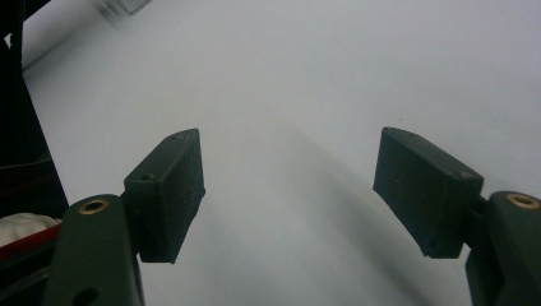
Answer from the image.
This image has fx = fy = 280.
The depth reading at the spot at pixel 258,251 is 140 mm.
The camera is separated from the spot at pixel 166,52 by 260 mm.
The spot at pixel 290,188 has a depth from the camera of 151 mm.
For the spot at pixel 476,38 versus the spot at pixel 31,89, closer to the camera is the spot at pixel 476,38.
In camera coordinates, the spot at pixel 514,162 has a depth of 121 mm.
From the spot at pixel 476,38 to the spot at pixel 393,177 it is 124 mm.
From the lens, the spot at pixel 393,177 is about 94 mm away.
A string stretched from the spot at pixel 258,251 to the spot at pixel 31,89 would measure 338 mm.
